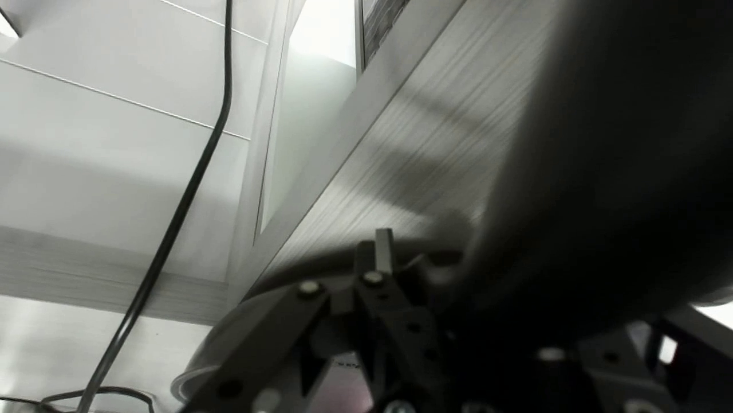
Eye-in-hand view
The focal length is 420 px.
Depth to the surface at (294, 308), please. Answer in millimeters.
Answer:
109 millimeters.
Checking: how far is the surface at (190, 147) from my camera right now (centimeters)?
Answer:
45.6 centimeters.
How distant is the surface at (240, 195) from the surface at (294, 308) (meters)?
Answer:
0.370 meters.
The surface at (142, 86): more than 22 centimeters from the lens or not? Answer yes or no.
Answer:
Yes.
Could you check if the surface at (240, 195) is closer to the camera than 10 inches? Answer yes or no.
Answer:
No.
